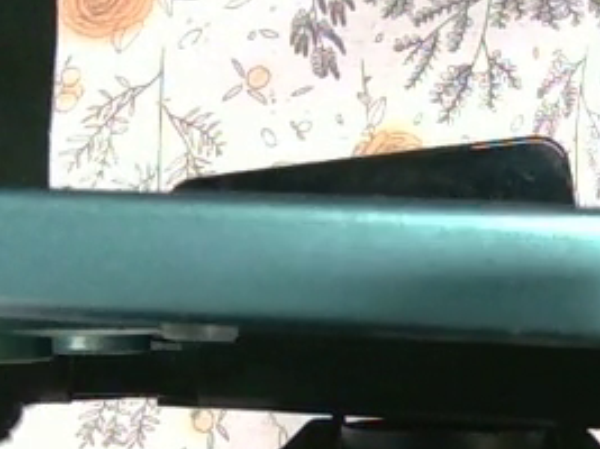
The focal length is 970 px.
Input: farther from camera: pixel column 452, row 418 than pixel column 526, row 216?
Output: yep
Input: farther from camera: pixel column 23, row 198 than pixel column 106, row 122?
Output: nope
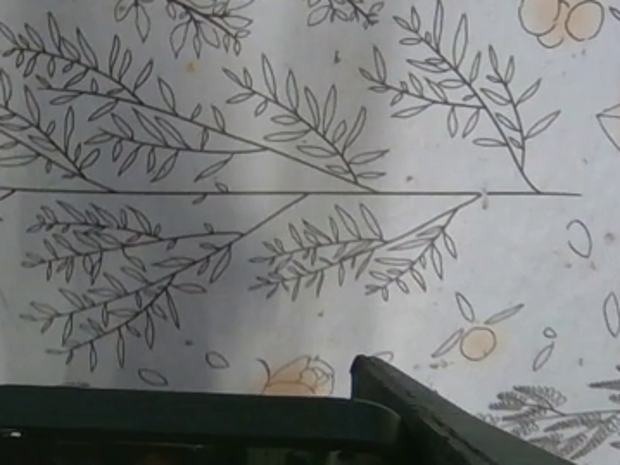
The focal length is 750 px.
Input: farther from camera: pixel column 7, row 331 than pixel column 550, row 263?
Output: nope
